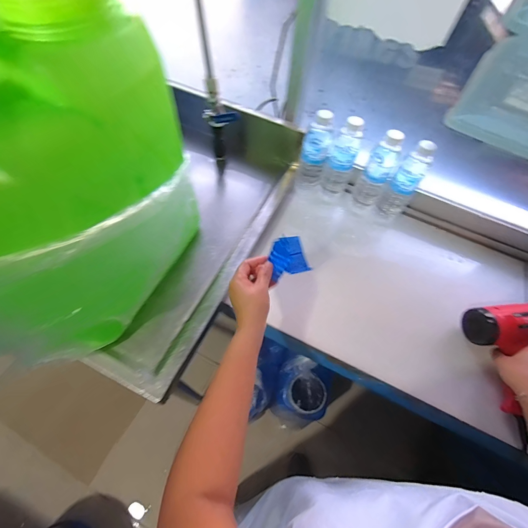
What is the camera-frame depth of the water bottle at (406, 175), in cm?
64.2
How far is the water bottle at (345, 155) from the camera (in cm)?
67.1
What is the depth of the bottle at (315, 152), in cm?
67.5
